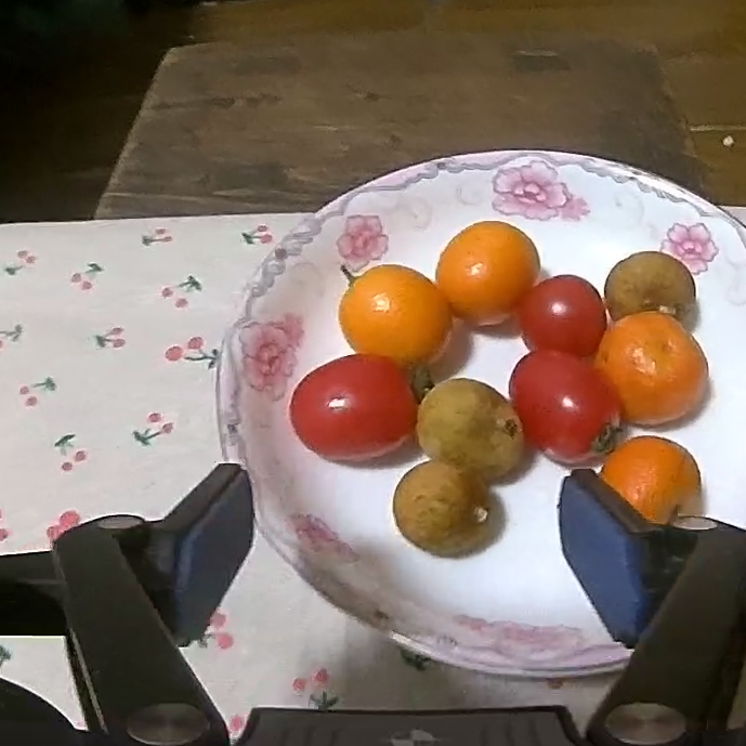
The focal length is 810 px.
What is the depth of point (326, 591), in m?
0.183
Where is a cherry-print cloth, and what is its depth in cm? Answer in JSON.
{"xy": [8, 382], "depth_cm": 26.6}
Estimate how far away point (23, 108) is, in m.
0.773
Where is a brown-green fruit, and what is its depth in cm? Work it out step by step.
Position in the image: (470, 427)
Edges: (420, 405), (526, 449)
Size in the image = sqrt((526 - 420)^2 + (449 - 405)^2) = 115 px
Actual size ≈ 3.2 cm
Depth = focal length * actual size / size in the image = 810 * 3.2 / 115 = 22.5 cm
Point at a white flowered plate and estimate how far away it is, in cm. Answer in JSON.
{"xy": [507, 607], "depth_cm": 20.1}
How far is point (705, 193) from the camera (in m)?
0.342
